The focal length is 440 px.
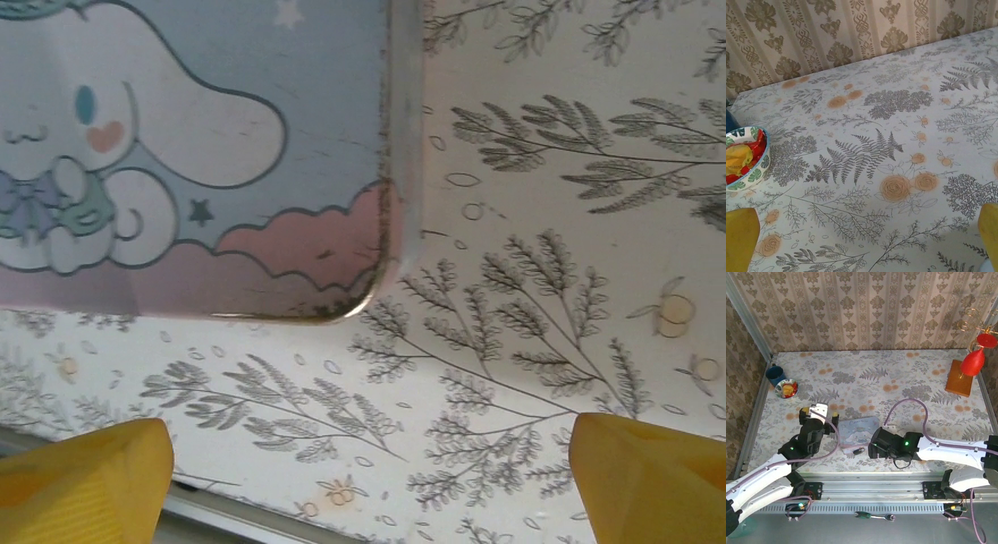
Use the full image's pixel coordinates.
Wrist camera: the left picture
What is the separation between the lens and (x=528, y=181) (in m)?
0.143

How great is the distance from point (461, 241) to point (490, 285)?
0.018 metres

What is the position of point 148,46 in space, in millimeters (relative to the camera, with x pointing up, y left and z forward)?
(46, 45, 91)

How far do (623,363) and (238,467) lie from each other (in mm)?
147

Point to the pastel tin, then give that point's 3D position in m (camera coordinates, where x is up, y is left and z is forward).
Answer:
[227,138], at (0.027, 0.028, 0.088)

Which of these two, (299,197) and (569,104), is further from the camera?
(569,104)

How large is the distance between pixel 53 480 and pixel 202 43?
8.3 centimetres

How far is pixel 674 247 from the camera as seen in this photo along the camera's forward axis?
0.134 m

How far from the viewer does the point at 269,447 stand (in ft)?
0.566

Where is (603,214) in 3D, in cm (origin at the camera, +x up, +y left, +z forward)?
(1.8, -7.5, 13.9)

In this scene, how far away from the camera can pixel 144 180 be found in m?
0.093

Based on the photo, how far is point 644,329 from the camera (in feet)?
0.452

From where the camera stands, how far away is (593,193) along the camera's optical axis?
0.456ft

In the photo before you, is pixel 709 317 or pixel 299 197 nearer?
pixel 299 197

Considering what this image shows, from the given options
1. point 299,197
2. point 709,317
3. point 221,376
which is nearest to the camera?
point 299,197

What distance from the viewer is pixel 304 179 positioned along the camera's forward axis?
0.276ft

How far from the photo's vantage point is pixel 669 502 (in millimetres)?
65

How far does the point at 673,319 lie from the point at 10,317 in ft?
0.875
